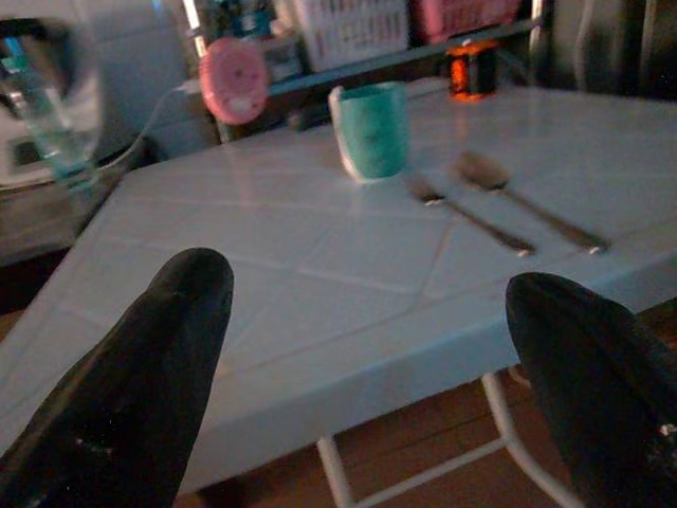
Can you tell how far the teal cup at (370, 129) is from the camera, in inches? 16.8 inches.
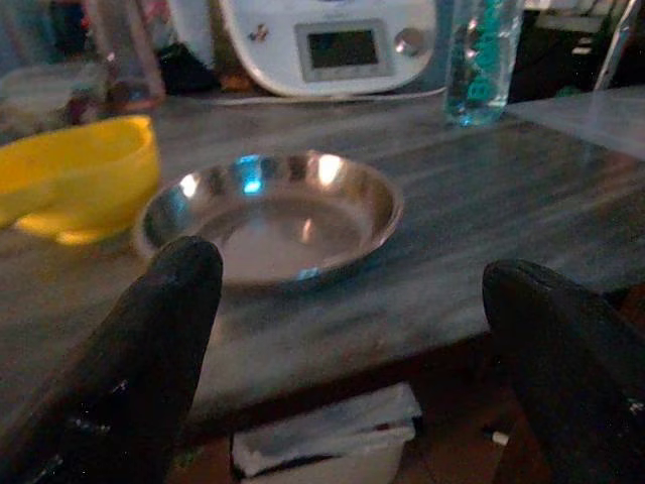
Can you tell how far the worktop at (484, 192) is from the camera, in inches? 12.3 inches.
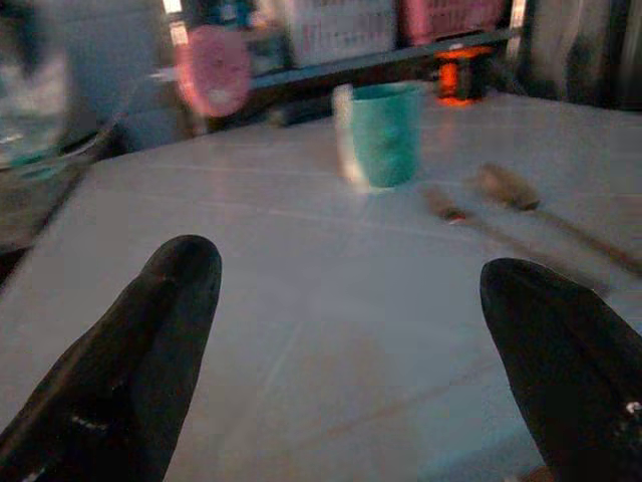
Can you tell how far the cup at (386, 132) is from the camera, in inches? 14.4 inches.
